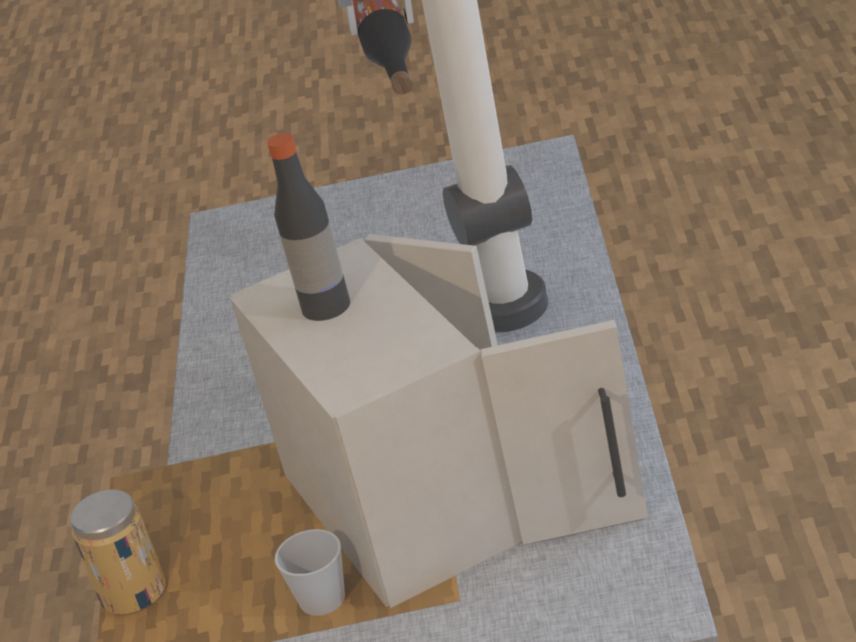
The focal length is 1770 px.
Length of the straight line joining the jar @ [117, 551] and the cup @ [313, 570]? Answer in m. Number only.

0.24

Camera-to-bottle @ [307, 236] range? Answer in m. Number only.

2.03

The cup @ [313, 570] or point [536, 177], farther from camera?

point [536, 177]

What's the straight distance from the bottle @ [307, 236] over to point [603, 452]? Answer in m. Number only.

0.43

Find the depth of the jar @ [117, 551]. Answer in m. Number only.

2.12

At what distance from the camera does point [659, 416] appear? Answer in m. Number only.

3.68

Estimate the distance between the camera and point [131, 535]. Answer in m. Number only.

2.12

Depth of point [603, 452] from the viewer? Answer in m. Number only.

2.07

